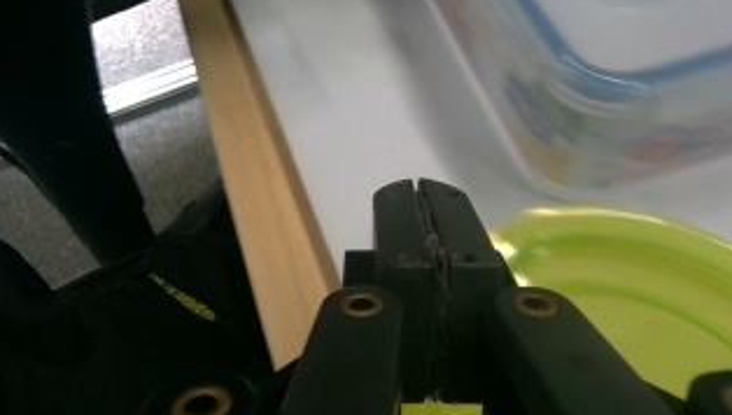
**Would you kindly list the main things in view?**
Black gripper, green plate, clear container, table, dark fabric, grey floor

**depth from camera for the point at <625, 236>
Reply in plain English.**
About 161 millimetres.

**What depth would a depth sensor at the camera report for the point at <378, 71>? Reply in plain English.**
234 millimetres.

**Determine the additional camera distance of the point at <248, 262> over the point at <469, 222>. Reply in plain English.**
The gap is 118 millimetres.

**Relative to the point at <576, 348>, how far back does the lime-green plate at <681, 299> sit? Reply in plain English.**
96 millimetres more distance.

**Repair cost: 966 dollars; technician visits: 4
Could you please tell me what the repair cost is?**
966 dollars

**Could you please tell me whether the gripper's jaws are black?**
Yes, they are black.

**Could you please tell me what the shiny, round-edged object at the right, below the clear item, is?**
It looks like a lime-green plate or shallow dish.

